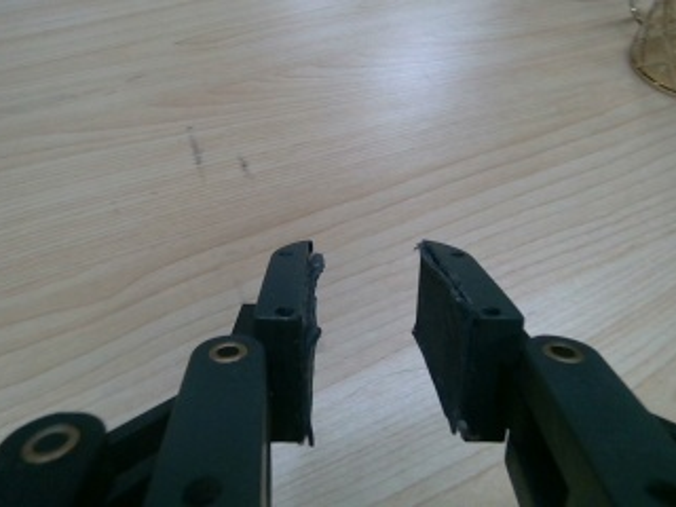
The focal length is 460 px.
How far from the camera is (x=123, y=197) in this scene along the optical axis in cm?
21.4

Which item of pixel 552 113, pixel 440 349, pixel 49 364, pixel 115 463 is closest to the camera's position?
pixel 115 463

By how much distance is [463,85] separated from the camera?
0.267 metres

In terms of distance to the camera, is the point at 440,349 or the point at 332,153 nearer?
the point at 440,349

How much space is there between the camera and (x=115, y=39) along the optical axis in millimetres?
286

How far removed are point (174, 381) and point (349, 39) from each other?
232 millimetres

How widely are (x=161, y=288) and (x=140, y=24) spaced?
0.674 feet

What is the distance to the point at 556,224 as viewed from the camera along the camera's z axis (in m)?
0.212

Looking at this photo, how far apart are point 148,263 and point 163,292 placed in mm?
17

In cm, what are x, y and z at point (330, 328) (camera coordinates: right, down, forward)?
(-0.3, 2.9, 18.0)

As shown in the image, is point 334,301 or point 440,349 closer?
point 440,349

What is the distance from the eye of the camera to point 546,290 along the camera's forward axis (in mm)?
193

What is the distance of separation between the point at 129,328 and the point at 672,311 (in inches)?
8.55

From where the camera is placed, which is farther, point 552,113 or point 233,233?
point 552,113

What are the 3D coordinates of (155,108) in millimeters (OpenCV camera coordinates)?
(-101, -80, 250)

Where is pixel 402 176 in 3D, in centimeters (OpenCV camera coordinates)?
(3.1, -3.8, 22.6)

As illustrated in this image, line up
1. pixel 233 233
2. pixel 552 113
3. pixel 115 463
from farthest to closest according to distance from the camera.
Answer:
1. pixel 552 113
2. pixel 233 233
3. pixel 115 463

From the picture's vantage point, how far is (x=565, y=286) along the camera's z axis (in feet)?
0.636

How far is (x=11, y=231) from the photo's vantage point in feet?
0.661

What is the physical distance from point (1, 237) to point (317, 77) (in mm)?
184

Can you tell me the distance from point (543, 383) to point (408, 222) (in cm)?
14.8

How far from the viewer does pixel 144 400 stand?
16.2 cm

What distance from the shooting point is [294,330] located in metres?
0.077
